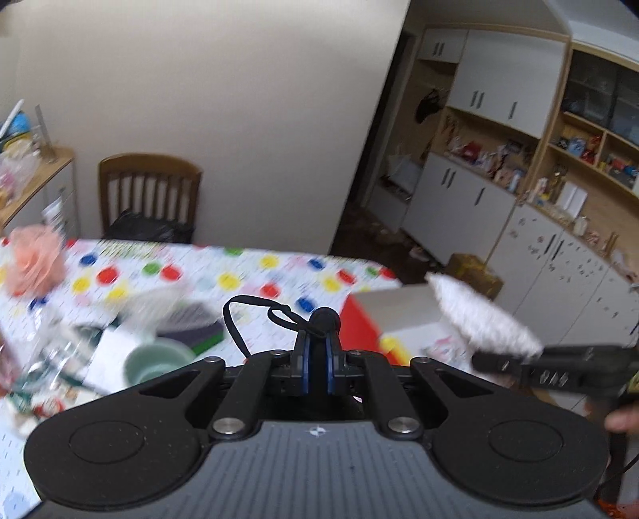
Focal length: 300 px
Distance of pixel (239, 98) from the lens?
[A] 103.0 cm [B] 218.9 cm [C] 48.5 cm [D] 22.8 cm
A
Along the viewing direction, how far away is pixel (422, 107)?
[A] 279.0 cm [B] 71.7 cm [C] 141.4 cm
A
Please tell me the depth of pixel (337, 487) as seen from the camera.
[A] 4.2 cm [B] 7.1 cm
A
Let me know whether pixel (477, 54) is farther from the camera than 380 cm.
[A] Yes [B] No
B
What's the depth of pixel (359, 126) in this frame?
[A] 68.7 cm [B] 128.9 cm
B
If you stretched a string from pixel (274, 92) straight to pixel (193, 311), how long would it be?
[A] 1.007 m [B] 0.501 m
A
